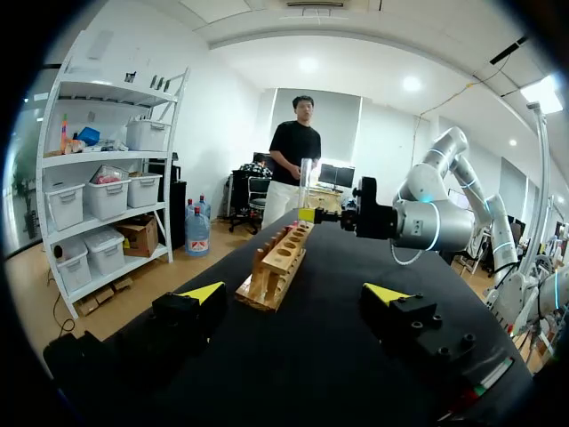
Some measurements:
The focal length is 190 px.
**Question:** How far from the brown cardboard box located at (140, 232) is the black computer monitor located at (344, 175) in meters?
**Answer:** 2.729 m

